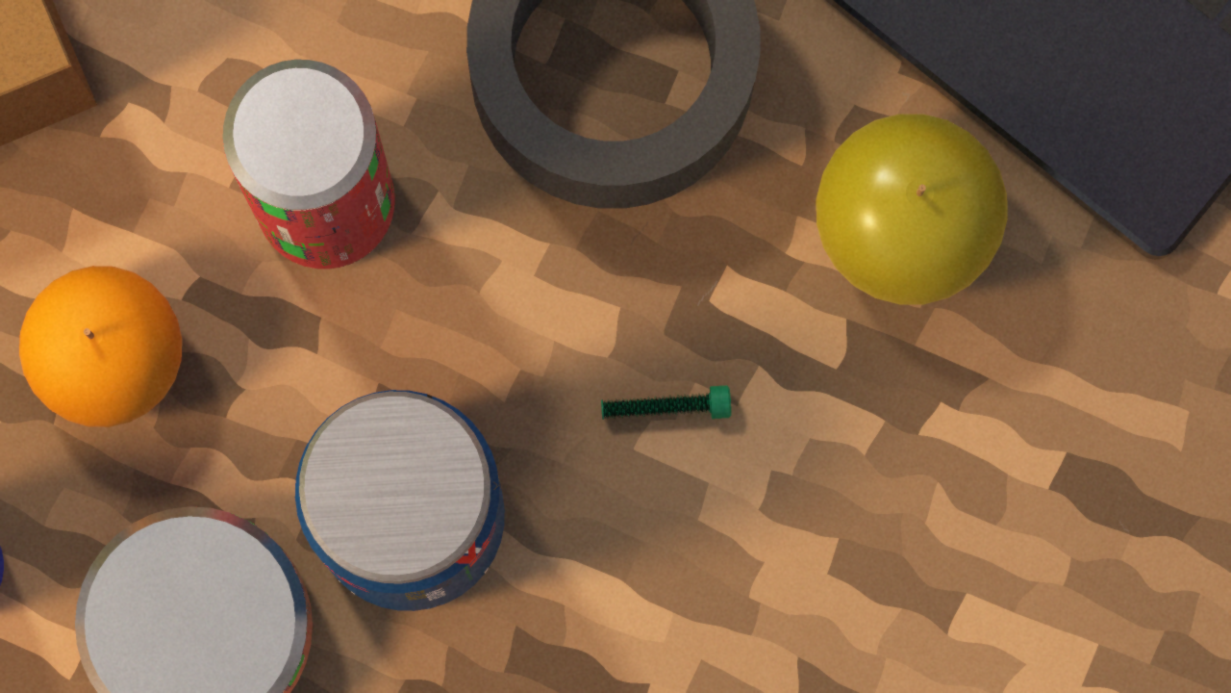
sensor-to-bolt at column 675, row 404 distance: 1.3 m
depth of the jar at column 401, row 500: 1.2 m
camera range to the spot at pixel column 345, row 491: 1.2 m
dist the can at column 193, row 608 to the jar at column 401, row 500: 0.1 m
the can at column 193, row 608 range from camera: 1.3 m
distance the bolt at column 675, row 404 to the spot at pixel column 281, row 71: 0.2 m
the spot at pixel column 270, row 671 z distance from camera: 1.3 m
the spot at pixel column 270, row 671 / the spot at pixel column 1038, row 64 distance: 0.4 m
